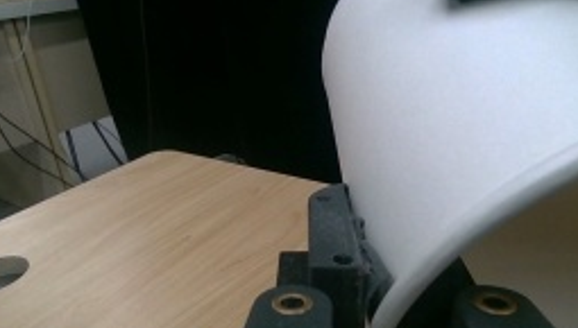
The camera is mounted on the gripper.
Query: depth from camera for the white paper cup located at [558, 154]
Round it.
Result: 6 centimeters
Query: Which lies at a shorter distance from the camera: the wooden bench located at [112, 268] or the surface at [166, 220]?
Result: the wooden bench located at [112, 268]
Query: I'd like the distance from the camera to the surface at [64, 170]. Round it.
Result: 160 centimeters
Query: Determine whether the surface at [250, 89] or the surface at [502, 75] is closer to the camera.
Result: the surface at [502, 75]
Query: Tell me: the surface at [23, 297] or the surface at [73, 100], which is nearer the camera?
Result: the surface at [23, 297]
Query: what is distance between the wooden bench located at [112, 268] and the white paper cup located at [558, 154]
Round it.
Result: 37 centimeters
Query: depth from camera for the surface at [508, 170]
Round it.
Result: 6 centimeters
